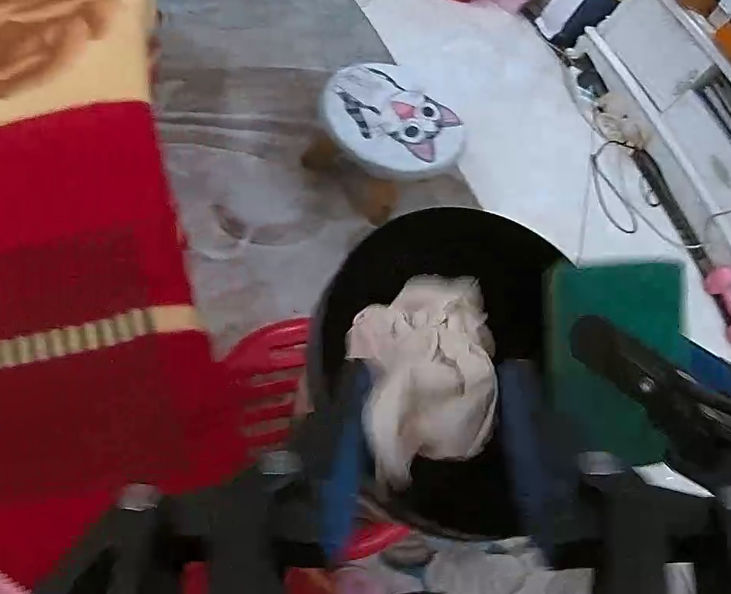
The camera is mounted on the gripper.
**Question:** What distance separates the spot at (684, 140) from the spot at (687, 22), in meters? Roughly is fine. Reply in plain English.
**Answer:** The direct distance between the spot at (684, 140) and the spot at (687, 22) works out to 0.38 m.

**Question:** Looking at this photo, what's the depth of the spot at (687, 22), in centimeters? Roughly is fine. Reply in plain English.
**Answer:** The camera sees the spot at (687, 22) at a depth of 99 cm.

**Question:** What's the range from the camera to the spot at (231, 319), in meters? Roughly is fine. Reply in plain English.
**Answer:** The spot at (231, 319) lies at roughly 0.71 m from the camera.

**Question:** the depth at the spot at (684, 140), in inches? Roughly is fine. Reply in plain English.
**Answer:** Along the camera's viewing axis, the spot at (684, 140) is 46 in out.

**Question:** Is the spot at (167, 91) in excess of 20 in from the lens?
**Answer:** Yes

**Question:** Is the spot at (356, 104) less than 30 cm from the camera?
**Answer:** No

